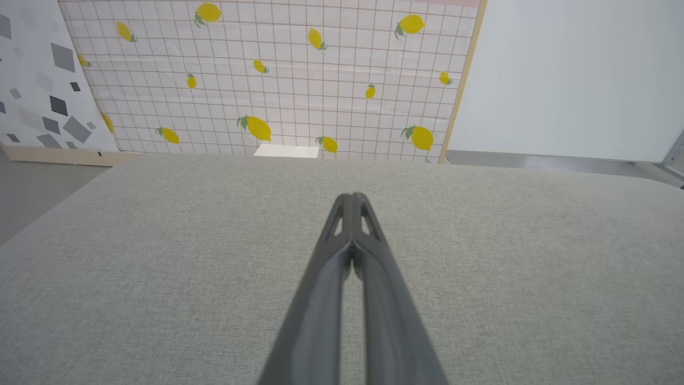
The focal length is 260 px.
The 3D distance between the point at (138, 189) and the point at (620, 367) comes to 54.6 centimeters.
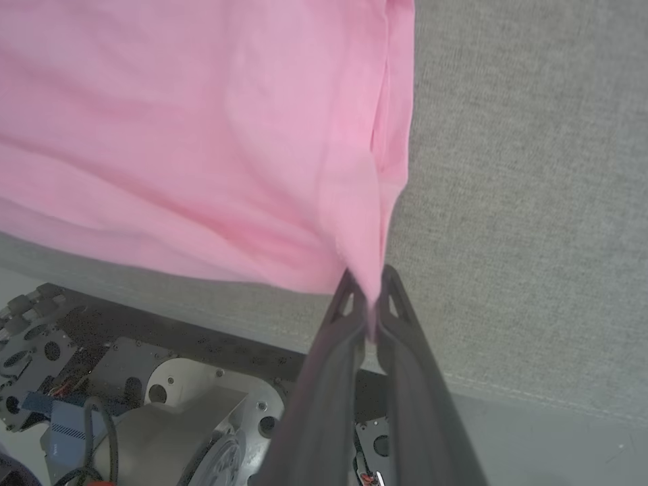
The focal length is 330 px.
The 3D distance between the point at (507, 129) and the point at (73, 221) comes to 18.8 centimeters.
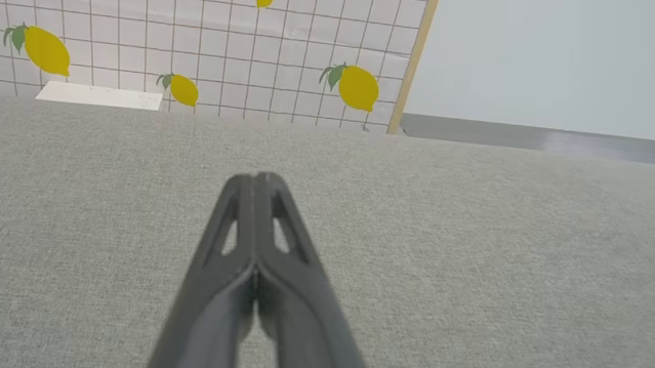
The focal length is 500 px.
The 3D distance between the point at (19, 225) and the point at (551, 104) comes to 120.9 centimeters.
